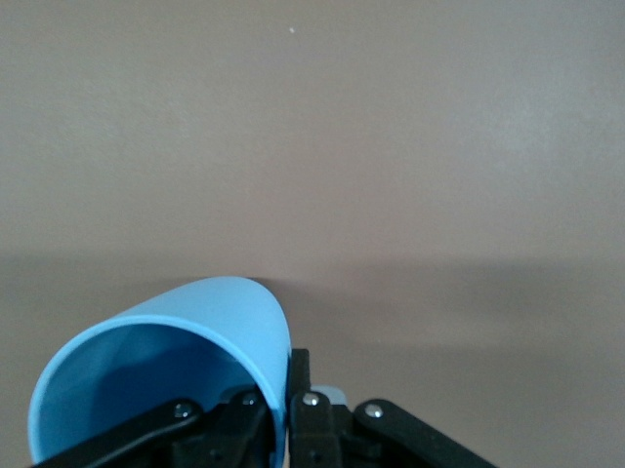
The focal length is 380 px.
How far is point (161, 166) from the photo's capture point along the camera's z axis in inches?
8.57

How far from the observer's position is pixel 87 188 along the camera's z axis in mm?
219

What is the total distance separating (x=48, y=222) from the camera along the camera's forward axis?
22.1cm

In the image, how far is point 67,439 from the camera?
0.13 metres

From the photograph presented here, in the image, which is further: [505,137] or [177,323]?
[505,137]

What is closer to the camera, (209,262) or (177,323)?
(177,323)

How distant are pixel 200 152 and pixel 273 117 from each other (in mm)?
47

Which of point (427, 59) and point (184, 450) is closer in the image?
point (184, 450)

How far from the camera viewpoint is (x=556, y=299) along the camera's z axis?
0.741 ft

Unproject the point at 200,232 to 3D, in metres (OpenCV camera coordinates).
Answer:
(-0.067, -0.002, 0.222)

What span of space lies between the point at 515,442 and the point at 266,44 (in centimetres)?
28.4

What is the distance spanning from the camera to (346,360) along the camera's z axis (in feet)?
0.76

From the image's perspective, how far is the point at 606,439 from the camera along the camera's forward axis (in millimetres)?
236

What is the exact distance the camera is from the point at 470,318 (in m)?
0.23

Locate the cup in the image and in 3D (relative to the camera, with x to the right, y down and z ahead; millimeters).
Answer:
[186,341], at (-71, 59, 208)

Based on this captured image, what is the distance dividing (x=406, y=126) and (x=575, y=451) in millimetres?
230

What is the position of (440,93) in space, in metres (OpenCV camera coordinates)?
(0.071, -0.081, 0.213)

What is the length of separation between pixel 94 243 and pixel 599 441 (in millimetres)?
334
